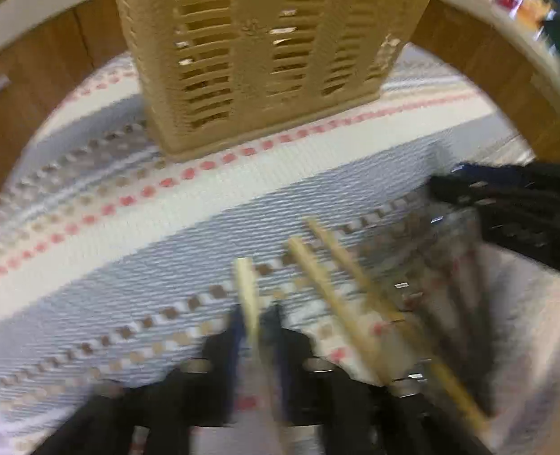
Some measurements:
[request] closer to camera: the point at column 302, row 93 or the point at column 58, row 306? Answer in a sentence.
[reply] Weighing the point at column 302, row 93 against the point at column 58, row 306 for camera distance, the nearer is the point at column 58, row 306.
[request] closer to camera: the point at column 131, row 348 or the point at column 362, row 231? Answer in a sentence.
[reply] Weighing the point at column 131, row 348 against the point at column 362, row 231 for camera distance, the nearer is the point at column 131, row 348.
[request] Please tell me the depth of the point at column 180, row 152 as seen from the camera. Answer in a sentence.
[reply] Seen from the camera, the point at column 180, row 152 lies at a depth of 5.8 inches.
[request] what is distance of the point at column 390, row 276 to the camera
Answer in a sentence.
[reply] From where the picture was taken, the point at column 390, row 276 is about 5.7 inches away.
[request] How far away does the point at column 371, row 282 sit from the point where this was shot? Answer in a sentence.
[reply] From the viewpoint of this photo, the point at column 371, row 282 is 5.5 inches away.
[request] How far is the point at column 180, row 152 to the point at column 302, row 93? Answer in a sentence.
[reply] The distance from the point at column 180, row 152 to the point at column 302, row 93 is 3.1 inches.
